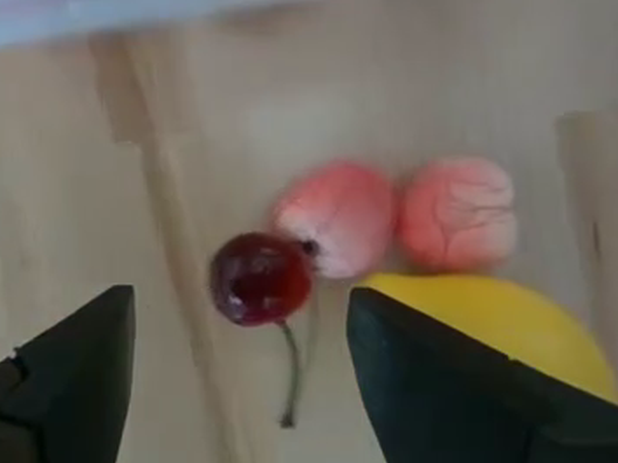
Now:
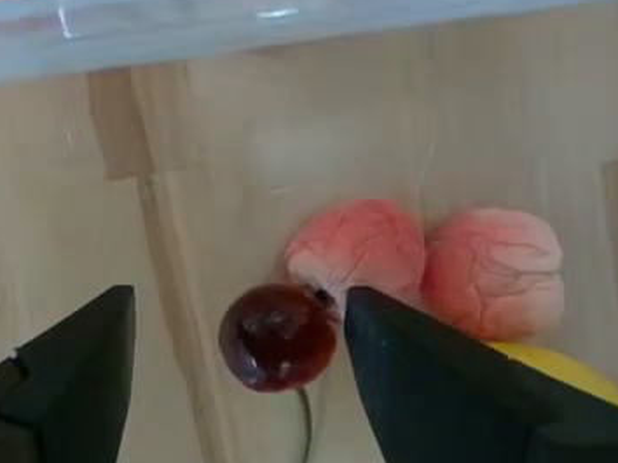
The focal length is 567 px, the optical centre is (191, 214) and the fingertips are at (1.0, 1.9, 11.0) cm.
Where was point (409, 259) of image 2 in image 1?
[382, 206]
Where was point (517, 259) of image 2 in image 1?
[475, 195]
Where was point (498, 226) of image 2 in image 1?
[459, 169]
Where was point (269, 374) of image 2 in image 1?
[252, 308]
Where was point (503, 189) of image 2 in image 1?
[465, 141]
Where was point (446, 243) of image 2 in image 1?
[414, 189]
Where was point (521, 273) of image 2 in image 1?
[478, 208]
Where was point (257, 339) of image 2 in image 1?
[241, 277]
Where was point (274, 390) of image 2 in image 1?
[258, 323]
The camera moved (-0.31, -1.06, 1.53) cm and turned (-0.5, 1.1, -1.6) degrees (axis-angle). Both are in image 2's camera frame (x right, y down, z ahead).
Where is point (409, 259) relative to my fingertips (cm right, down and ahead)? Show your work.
Match in image 1: (382, 206)
Lens distortion: small
Corrected for the turn = (382, 206) rotated by (0.5, -1.1, 1.6) degrees = (370, 206)
Disparity in y = 206 - 259 = -53 px
Pixels from centre = 206 - 214 = -8 px
Depth = (focal length × move down - pixels from centre × move ahead) / disparity = (567 × (-1.06) - (-8) × 1.53) / (-53) = (-601.02 - (-12.24)) / (-53) = -588.78 / (-53) = 11.1 cm
Right of the camera = (x - centre x) × depth / focal length = (409 - 191) × 11.1 / 567 = 4.3 cm
Down from the camera = (y - centre y) × depth / focal length = (259 - 214) × 11.1 / 567 = 0.9 cm
From the fingertips = (right, down, depth) - fingertips = (4.3, 0.9, 11.1) - (1.0, 1.9, 11.0) = (3.3, -1.0, 0.1) cm
Would closing now pinch that exact spot? maybe
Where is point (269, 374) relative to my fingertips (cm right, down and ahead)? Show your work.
Match in image 1: (252, 308)
Lens distortion: small
Corrected for the turn = (252, 308) rotated by (0.5, -1.1, 1.6) degrees = (238, 304)
Disparity in y = 304 - 374 = -70 px
Pixels from centre = 304 - 214 = 90 px
Depth = (focal length × move down - pixels from centre × move ahead) / disparity = (567 × (-1.06) - 90 × 1.53) / (-70) = (-601.02 - 137.7) / (-70) = -738.72 / (-70) = 10.6 cm
Right of the camera = (x - centre x) × depth / focal length = (269 - 191) × 10.6 / 567 = 1.5 cm
Down from the camera = (y - centre y) × depth / focal length = (374 - 214) × 10.6 / 567 = 3.0 cm
From the fingertips = (right, down, depth) - fingertips = (1.5, 3.0, 10.6) - (1.0, 1.9, 11.0) = (0.5, 1.1, -0.4) cm
Would closing now pinch that exact spot? yes
